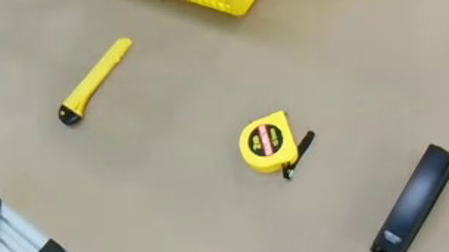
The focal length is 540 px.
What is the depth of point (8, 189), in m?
0.752
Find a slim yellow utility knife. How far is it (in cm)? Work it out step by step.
Pixel: (72, 109)
Endpoints: (64, 121), (129, 39)
Span in pixels = sqrt((129 - 64)^2 + (121 - 39)^2) = 105 px
True span ≈ 14.6 cm
Distance from the camera = focal length * true span / span in pixels = 540 * 14.6 / 105 = 75.1 cm
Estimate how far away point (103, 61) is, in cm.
71.9
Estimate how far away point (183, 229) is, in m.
0.610
